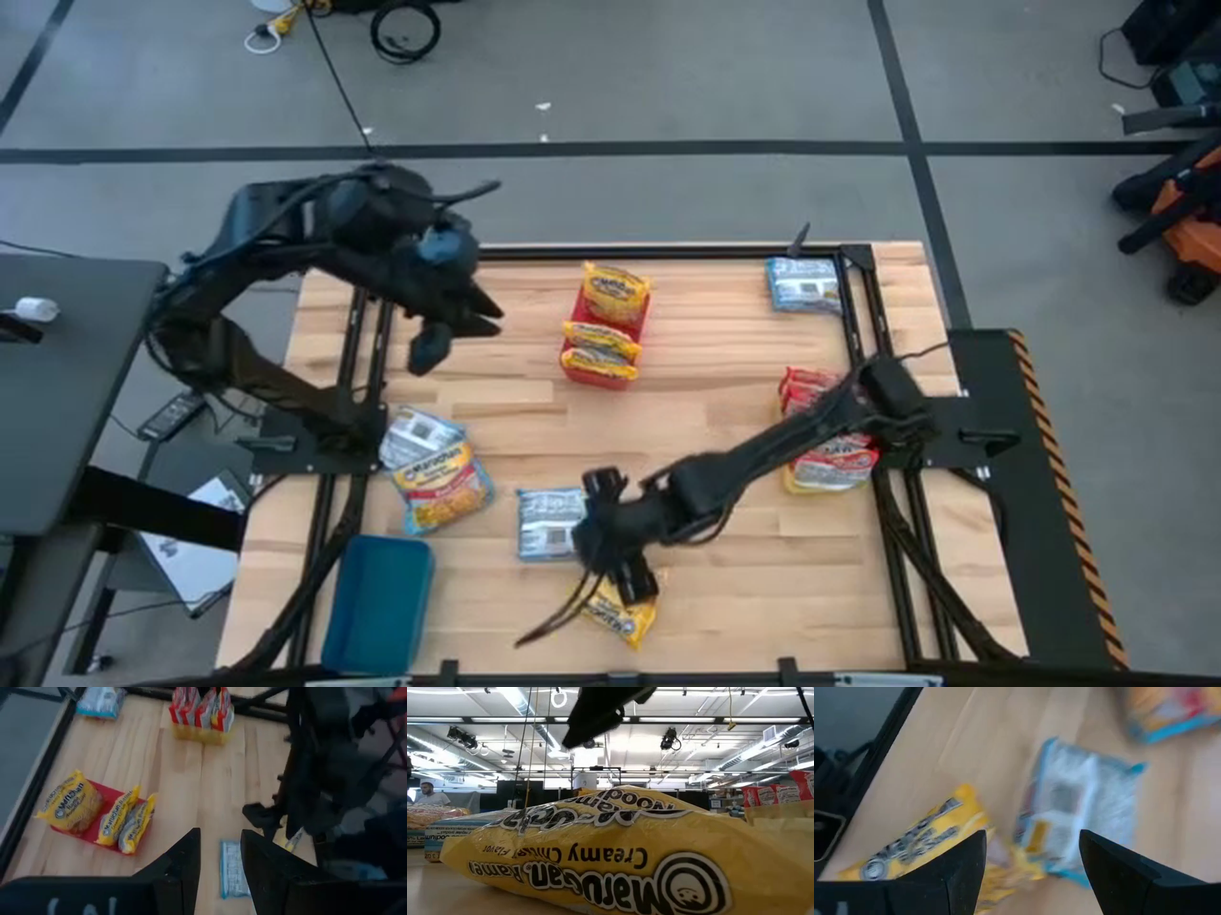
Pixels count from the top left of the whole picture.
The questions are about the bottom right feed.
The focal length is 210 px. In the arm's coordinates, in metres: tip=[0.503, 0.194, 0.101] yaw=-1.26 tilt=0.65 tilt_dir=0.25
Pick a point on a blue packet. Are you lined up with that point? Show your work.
Blue packet: pixel (1078, 807)
Going straight down, the gripper lands at: (1023, 848)
Error right in the picture ~ 0.048 m
Error up in the picture ~ 0.036 m
Picture right, in the arm's axes = (cos(yaw), sin(yaw)) = (cos(-1.26), sin(-1.26)) = (0.306, -0.952)
Picture up, in the arm's axes = (-sin(yaw), cos(yaw)) = (0.952, 0.306)
Move = error right * picture right + error up * picture up = 0.048 * (0.306, -0.952) + 0.036 * (0.952, 0.306) = (0.049, -0.035) m
Goal = tip + move = (0.503, 0.194) + (0.049, -0.035) = (0.552, 0.159) m
Length of the move = sqrt(0.049**2 + (-0.035)**2) = 0.060 m
Lined up (within 0.02 m)? 0.060 >= 0.02, so no
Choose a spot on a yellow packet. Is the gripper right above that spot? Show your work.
Yellow packet: pixel (923, 845)
Going straight down, the gripper lands at: (1023, 848)
Error right in the picture ~ -0.082 m
Error up in the picture ~ 0.000 m
Picture right, in the arm's axes = (cos(yaw), sin(yaw)) = (cos(-1.26), sin(-1.26)) = (0.306, -0.952)
Picture up, in the arm's axes = (-sin(yaw), cos(yaw)) = (0.952, 0.306)
Move = error right * picture right + error up * picture up = -0.082 * (0.306, -0.952) + 0.000 * (0.952, 0.306) = (-0.025, 0.078) m
Goal = tip + move = (0.503, 0.194) + (-0.025, 0.078) = (0.478, 0.272) m
Length of the move = sqrt((-0.025)**2 + 0.078**2) = 0.082 m
Lined up (within 0.02 m)? 0.082 >= 0.02, so no
